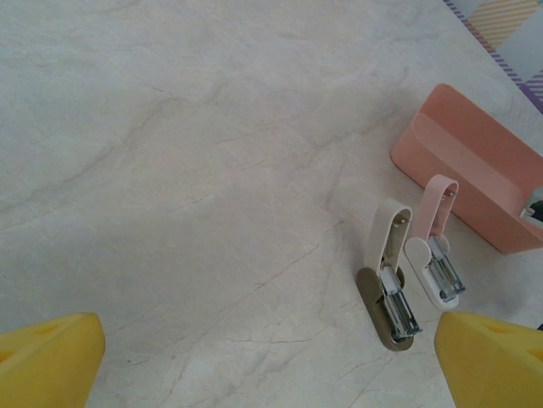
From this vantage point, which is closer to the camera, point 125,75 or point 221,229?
point 221,229

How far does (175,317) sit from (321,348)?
0.343ft

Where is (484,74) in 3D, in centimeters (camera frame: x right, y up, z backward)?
(35.5, 21.3, -53.9)

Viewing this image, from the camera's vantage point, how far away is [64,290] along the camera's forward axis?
0.199 meters

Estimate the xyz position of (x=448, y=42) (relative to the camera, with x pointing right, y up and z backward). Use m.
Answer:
(0.304, 0.270, -0.550)

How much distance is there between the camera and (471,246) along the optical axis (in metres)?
0.336

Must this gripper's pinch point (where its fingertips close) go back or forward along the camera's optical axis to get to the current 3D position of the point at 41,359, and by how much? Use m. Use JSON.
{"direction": "back", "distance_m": 0.024}

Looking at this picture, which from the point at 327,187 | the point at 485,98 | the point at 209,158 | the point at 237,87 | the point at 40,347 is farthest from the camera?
the point at 485,98

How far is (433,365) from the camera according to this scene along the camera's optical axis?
0.259 meters

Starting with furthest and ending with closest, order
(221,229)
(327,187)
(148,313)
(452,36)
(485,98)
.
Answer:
(452,36), (485,98), (327,187), (221,229), (148,313)

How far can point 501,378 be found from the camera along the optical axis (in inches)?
2.70

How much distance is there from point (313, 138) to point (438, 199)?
12.9 cm

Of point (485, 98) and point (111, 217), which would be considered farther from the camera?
point (485, 98)

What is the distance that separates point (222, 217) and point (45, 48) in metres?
0.208

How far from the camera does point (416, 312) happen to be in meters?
0.276

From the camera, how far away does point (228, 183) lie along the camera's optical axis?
0.274m

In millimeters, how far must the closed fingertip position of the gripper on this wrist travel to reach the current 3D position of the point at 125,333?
143

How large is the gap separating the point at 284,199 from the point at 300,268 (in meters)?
0.061

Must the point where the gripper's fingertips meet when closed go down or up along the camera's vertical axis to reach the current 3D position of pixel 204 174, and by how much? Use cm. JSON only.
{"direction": "up", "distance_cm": 6.0}

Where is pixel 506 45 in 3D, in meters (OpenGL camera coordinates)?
(0.456, 0.304, -0.629)

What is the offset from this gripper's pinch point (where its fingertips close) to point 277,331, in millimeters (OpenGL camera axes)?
(7, -52, -138)

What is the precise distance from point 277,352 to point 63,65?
0.284m

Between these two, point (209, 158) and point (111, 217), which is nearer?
point (111, 217)

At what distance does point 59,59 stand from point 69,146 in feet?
0.295

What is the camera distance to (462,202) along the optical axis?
1.085 ft

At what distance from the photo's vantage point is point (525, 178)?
0.401 metres

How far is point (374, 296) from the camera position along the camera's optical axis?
0.254 metres
